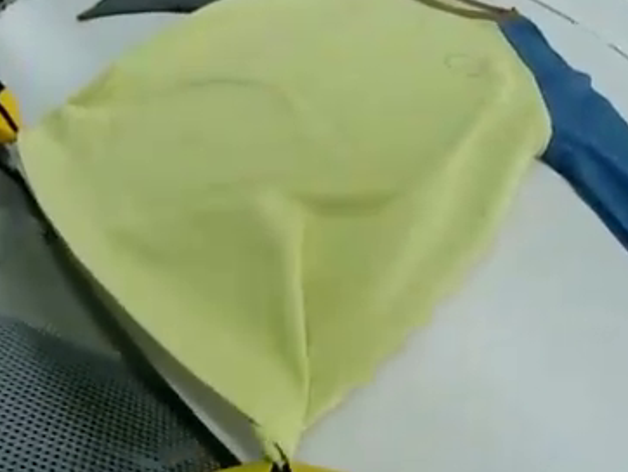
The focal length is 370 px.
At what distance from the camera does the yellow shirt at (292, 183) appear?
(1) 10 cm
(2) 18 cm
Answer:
(2)
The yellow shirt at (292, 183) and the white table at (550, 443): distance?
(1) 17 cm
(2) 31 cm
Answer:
(1)
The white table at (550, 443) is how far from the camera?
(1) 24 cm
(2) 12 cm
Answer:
(2)
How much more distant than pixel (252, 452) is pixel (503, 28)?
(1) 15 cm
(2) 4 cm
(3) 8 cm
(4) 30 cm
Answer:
(1)
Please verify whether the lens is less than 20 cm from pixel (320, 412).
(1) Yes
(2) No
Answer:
(1)
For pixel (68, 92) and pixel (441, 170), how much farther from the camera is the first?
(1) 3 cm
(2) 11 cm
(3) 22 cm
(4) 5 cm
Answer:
(2)
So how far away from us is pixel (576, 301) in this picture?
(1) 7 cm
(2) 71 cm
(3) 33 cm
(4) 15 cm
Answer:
(4)
